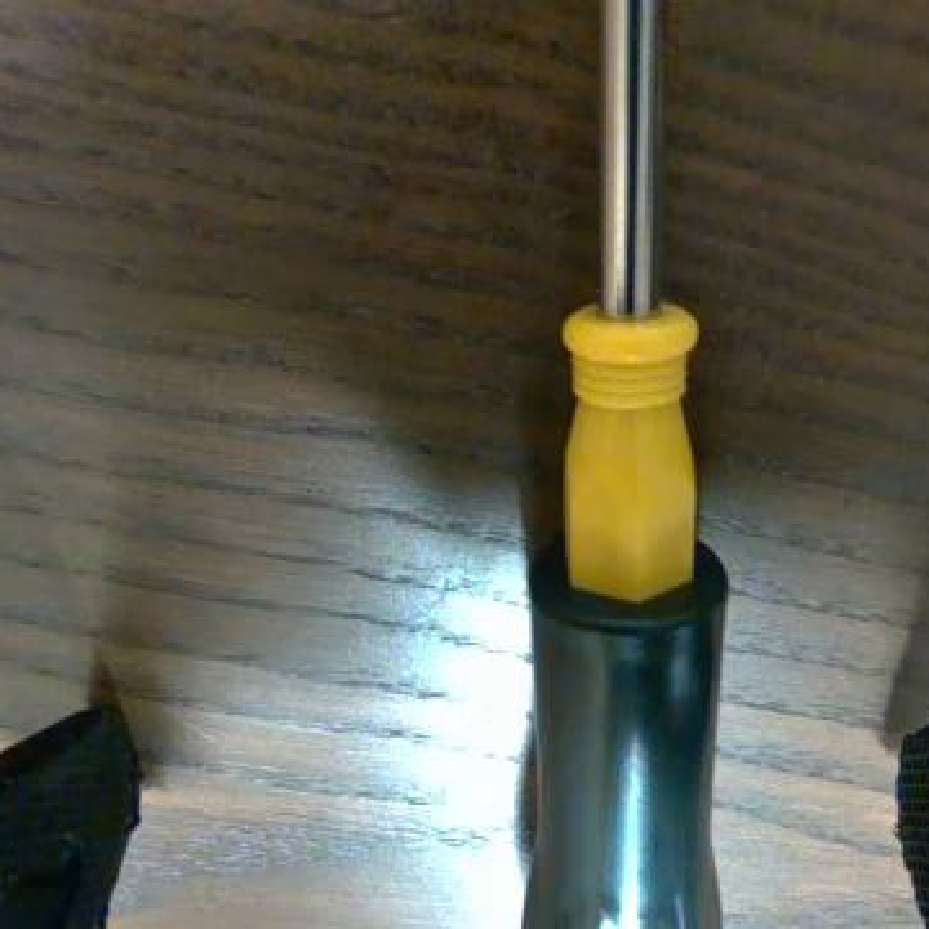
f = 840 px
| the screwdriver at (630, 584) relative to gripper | Right: 0.011 meters / up: 0.031 meters / back: 0.009 meters. |
